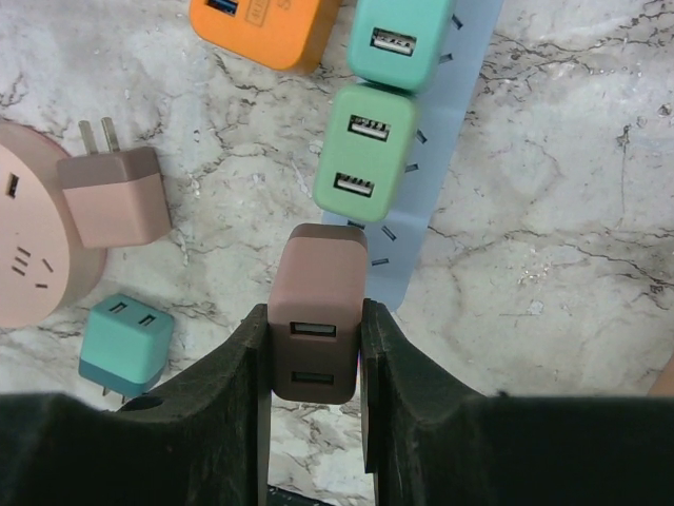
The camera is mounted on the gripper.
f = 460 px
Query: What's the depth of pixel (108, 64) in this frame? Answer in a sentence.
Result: As far as I can tell, pixel (108, 64) is 0.223 m from the camera.
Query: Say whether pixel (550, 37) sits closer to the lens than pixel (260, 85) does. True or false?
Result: true
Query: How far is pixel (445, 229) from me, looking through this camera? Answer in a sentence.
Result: Pixel (445, 229) sits 0.216 m from the camera.
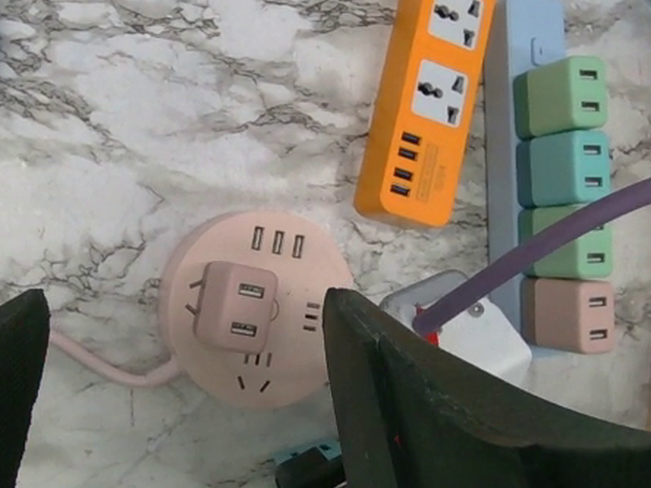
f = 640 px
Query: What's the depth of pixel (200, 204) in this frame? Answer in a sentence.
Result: As far as I can tell, pixel (200, 204) is 0.360 m from the camera.
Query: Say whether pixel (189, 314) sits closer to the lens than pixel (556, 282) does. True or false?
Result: true
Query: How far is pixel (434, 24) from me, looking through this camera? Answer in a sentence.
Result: Pixel (434, 24) sits 0.390 m from the camera.
